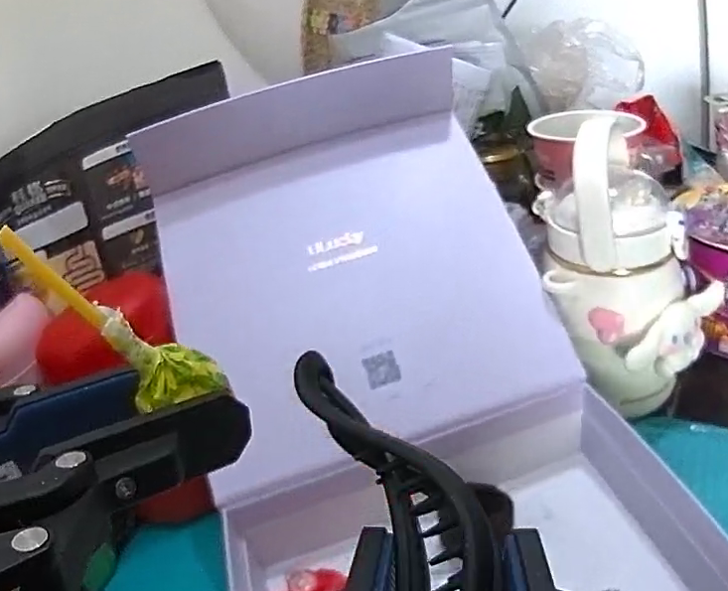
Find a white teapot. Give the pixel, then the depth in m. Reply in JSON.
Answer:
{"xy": [613, 294], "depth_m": 0.334}

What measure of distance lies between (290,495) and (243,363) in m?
0.08

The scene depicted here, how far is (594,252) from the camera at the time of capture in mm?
324

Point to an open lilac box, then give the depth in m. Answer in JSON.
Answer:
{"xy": [702, 572], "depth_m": 0.235}

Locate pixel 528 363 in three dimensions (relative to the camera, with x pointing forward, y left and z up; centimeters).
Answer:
(33.7, -9.3, -3.8)

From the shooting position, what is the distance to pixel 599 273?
13.20 inches

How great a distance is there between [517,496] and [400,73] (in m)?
0.28

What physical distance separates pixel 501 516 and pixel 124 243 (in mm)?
314

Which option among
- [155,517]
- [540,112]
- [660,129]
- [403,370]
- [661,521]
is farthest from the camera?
[660,129]

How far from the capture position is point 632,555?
28.0cm

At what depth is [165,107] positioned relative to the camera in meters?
0.41

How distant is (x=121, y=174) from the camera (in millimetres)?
410

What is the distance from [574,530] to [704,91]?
79.7cm

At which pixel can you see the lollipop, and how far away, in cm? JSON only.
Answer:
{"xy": [181, 375], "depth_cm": 14.8}

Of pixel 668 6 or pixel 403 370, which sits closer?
pixel 403 370

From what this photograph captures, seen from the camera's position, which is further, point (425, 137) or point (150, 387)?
point (425, 137)

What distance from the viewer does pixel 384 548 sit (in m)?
0.10

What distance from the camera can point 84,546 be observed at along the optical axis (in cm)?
9.8

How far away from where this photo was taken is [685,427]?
346 mm

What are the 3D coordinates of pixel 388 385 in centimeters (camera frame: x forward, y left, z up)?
(33.6, -1.4, -5.0)
